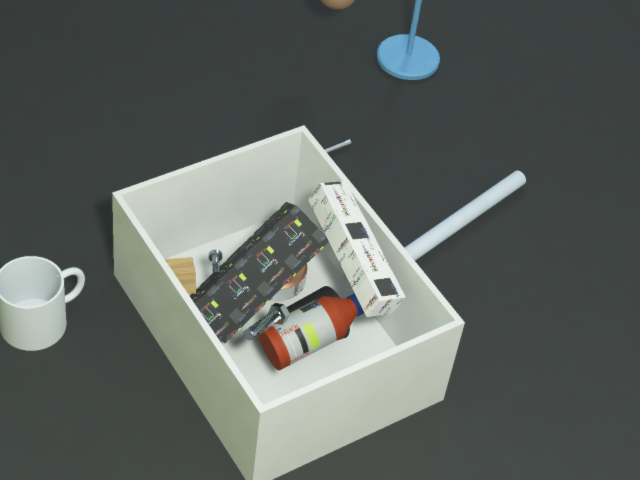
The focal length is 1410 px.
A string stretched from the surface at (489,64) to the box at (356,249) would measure 0.7 m.
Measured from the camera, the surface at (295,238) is 1.9 m away.
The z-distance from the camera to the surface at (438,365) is 1.8 m.
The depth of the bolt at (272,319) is 1.8 m.
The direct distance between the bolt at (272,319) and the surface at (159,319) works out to 0.2 m.
